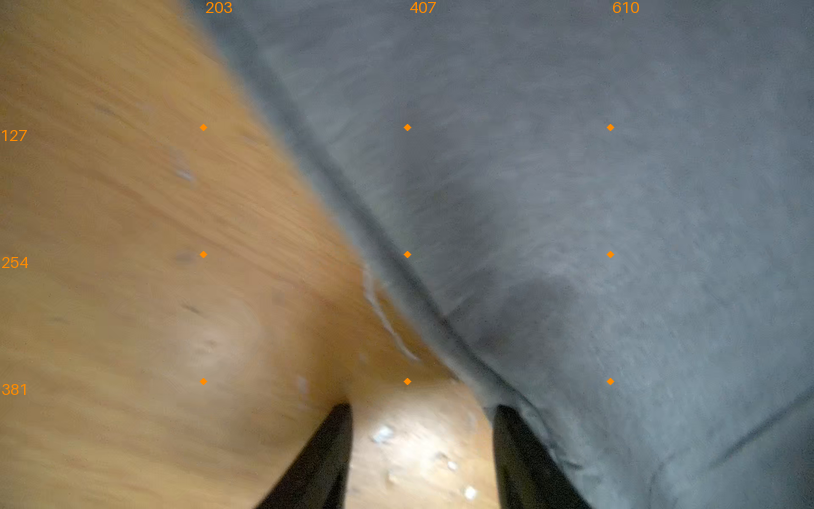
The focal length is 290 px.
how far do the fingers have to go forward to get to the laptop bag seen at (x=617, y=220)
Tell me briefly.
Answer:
About 2.2 centimeters along the axis.
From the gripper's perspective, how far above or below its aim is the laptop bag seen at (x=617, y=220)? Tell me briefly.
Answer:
About 5.6 centimeters up.
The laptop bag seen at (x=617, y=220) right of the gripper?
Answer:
Yep
